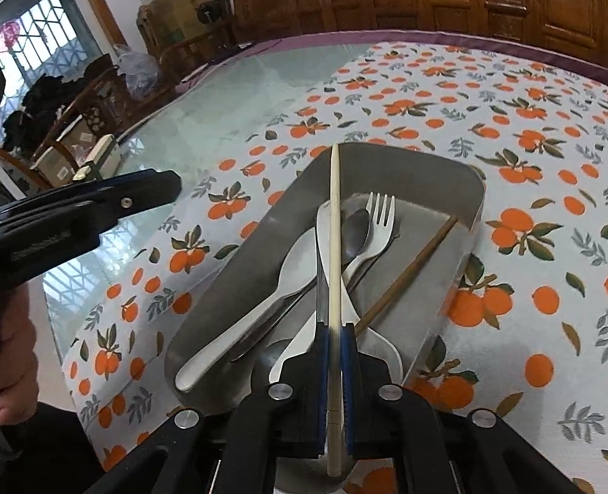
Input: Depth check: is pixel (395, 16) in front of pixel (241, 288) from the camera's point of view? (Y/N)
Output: N
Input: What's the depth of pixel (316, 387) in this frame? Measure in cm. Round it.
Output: 8
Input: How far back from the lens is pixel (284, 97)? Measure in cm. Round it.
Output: 46
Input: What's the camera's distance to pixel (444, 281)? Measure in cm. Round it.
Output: 18
